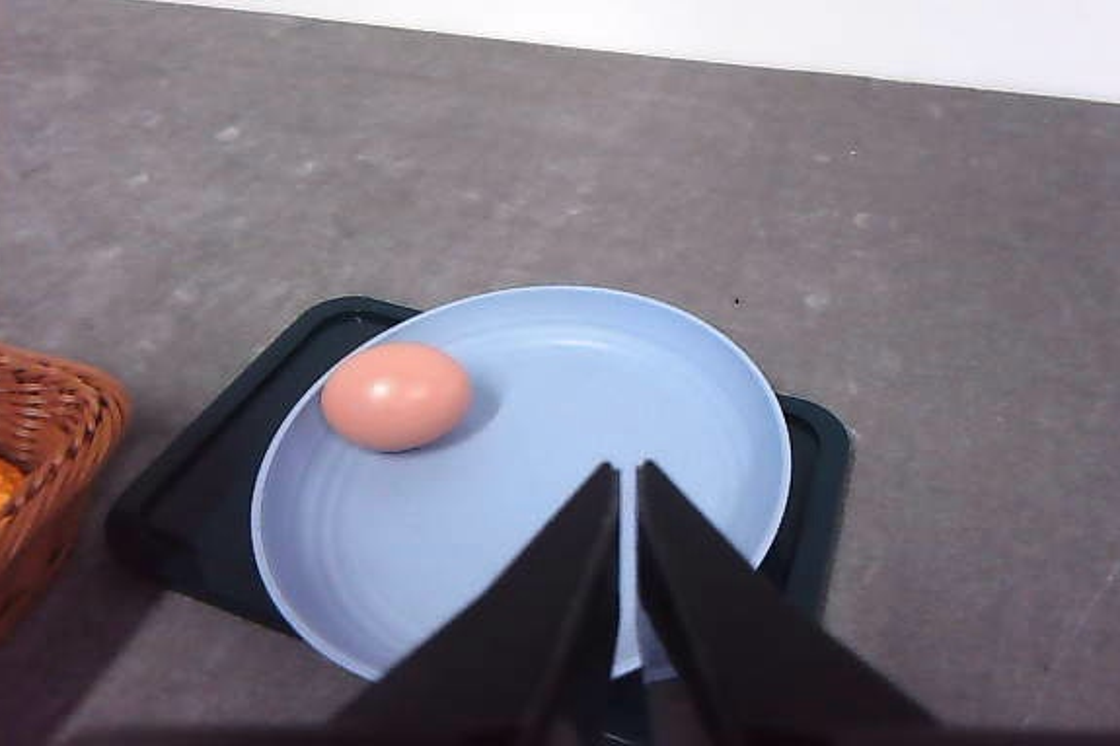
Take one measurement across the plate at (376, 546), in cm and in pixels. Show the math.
Physical size ≈ 19.5 cm
Opposite edges: (255, 486), (787, 477)
Size in the image = √((787 − 255)² + (486 − 477)²) = 532 px
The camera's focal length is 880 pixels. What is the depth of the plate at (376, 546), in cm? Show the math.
Depth = focal length × physical size / size in the image = 880 × 19.5 / 532 = 32.3 cm
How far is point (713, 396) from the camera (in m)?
0.37
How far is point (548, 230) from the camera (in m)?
0.51
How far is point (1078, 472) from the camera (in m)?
0.37
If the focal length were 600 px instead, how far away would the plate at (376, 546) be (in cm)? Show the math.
Depth = focal length × physical size / size in the image = 600 × 19.5 / 532 = 22.0 cm
